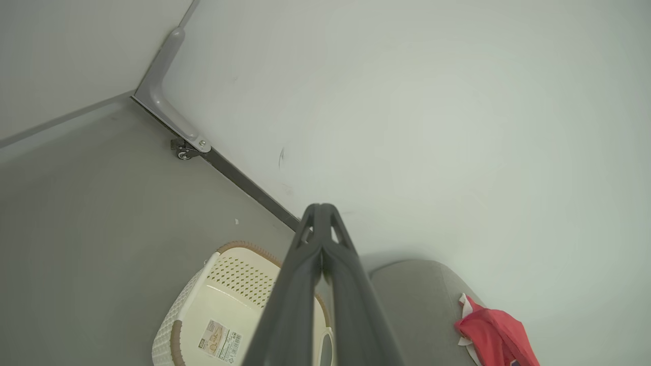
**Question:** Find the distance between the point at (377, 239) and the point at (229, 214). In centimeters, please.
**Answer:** Around 46.0 centimeters, point to point.

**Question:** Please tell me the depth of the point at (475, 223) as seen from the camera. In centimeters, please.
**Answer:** Roughly 71.5 centimeters.

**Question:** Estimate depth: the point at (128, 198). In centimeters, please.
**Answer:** Maybe 49.4 centimeters.

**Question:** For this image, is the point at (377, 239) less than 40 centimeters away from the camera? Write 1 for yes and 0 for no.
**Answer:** 0

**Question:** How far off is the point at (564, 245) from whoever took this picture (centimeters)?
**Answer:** 71.5 centimeters from the camera.

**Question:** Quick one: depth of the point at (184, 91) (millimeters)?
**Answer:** 596 millimeters or so.

